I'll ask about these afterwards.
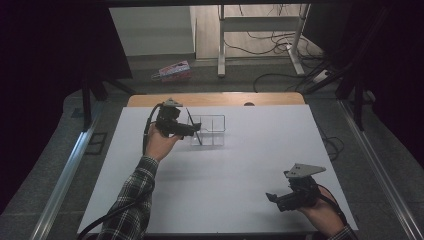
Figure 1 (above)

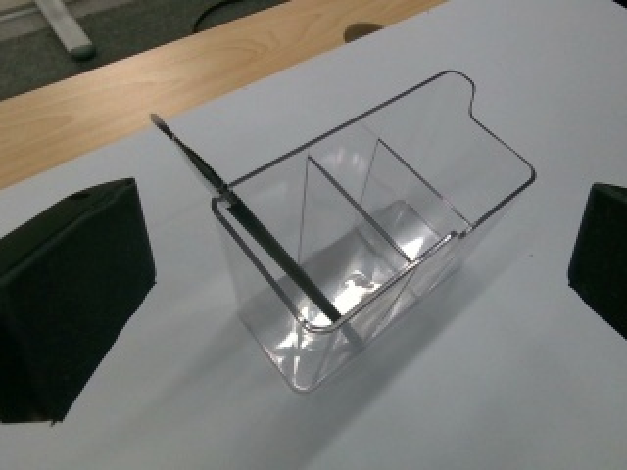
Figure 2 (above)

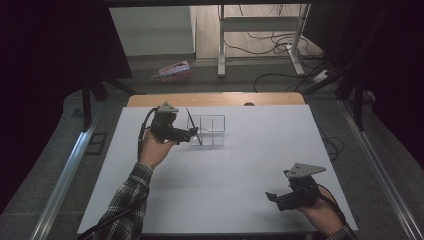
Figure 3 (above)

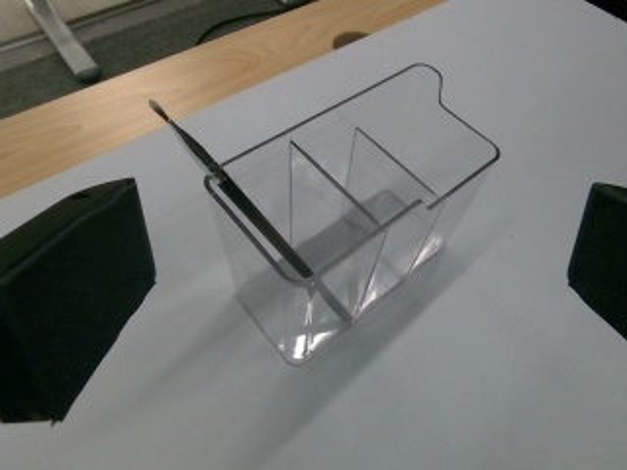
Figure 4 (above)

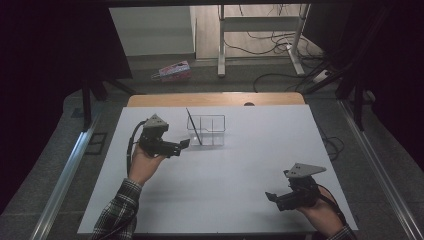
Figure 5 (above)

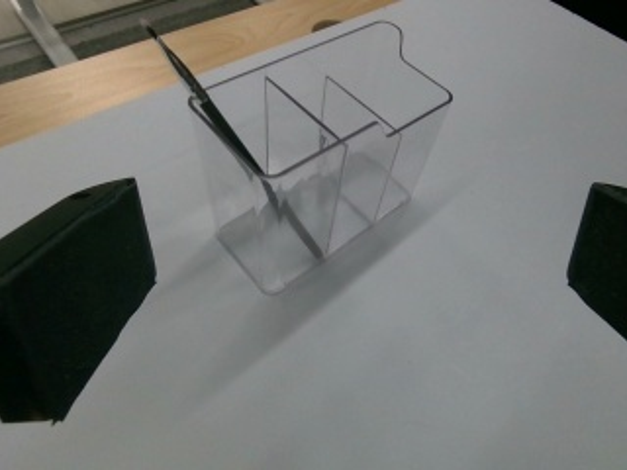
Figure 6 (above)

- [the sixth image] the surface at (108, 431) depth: 7.9 inches
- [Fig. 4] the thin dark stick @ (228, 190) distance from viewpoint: 6.6 inches
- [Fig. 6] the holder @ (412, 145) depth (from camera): 9.1 inches
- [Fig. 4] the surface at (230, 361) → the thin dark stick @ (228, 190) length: 4.1 inches
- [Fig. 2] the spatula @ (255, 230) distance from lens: 6.1 inches
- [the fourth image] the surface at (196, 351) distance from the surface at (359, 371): 3.4 inches
